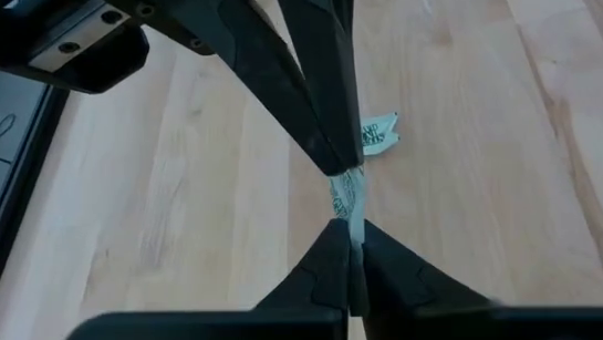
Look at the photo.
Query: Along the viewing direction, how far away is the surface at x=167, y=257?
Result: 291 mm from the camera.
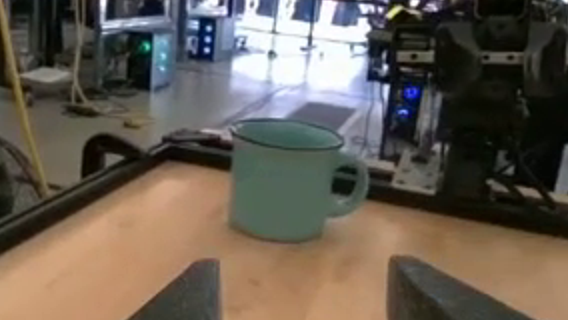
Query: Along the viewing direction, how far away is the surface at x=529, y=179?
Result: 761 mm from the camera.
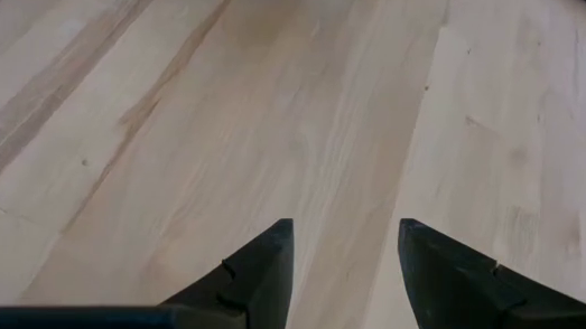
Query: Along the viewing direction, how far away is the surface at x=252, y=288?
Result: 64 mm from the camera.
